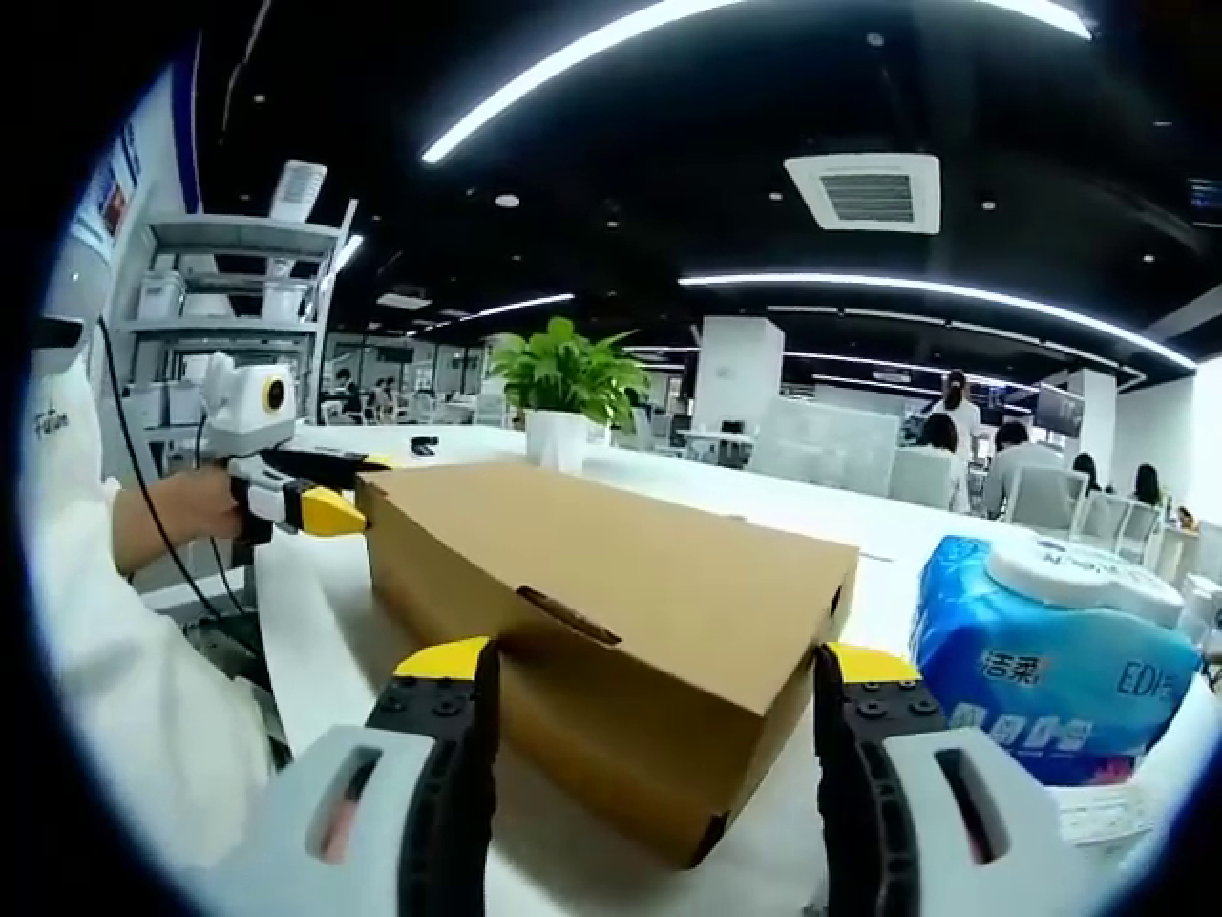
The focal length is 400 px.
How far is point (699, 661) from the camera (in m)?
0.089
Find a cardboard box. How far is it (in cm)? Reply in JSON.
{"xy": [659, 625], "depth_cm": 10.4}
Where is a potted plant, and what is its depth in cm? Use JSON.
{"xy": [569, 381], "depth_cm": 81.9}
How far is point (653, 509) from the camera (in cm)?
22.0
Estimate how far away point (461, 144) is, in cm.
176.6
